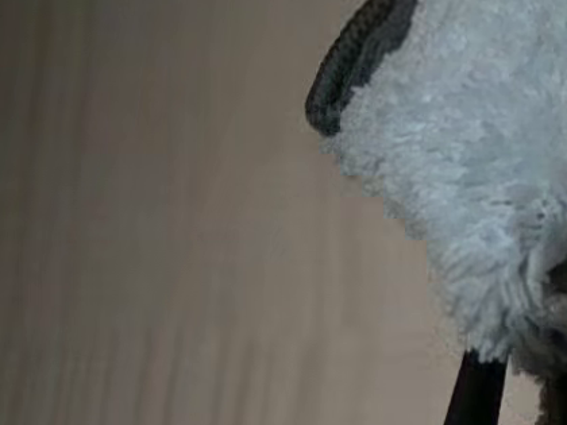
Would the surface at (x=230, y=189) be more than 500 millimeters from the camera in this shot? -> No
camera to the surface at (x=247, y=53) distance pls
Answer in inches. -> About 8.3 inches from the camera.
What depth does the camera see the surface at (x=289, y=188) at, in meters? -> Looks like 0.196 meters.
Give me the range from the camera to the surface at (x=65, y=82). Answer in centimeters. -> 25.2 centimeters, roughly.
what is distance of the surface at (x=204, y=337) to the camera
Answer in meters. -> 0.205 meters from the camera.
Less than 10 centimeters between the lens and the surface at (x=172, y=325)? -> No
